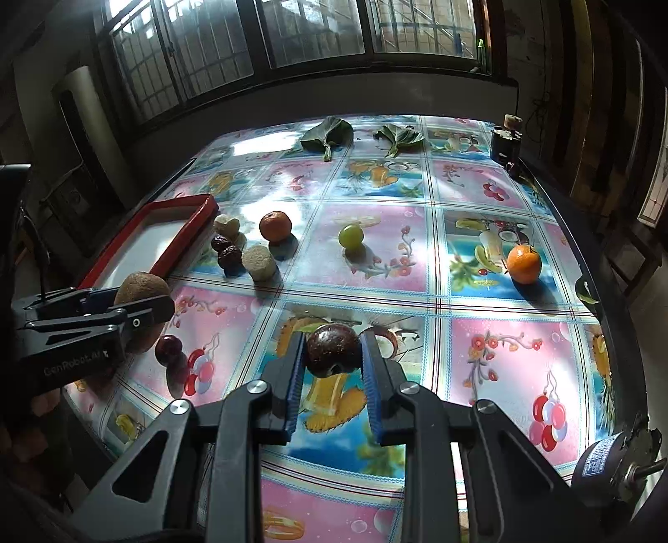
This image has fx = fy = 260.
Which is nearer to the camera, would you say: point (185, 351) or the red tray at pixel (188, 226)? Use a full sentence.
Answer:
Between point (185, 351) and the red tray at pixel (188, 226), the one more in the foreground is point (185, 351).
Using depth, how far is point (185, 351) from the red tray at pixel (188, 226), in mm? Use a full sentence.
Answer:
The distance from point (185, 351) to the red tray at pixel (188, 226) is 173 millimeters.
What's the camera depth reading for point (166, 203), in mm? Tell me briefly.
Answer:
The range from the camera to point (166, 203) is 384 millimeters.
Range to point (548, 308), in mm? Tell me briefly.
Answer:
Point (548, 308) sits 171 millimeters from the camera.
